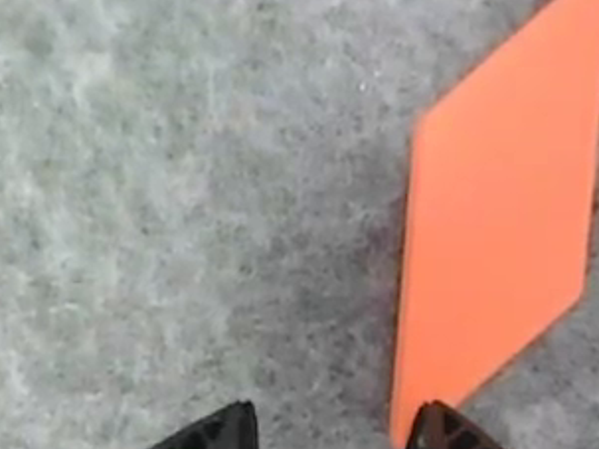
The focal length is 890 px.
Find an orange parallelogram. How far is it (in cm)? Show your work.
Position in the image: (503, 171)
Opposite edges: (411, 192), (590, 211)
Apparent span = sqrt((590 - 411)**2 + (211 - 192)**2) = 180 px
Physical span ~ 2.6 cm
Distance = focal length * physical span / apparent span = 890 * 2.6 / 180 = 12.9 cm
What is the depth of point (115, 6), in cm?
12.8
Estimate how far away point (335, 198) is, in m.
0.133
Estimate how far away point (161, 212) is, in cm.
13.2
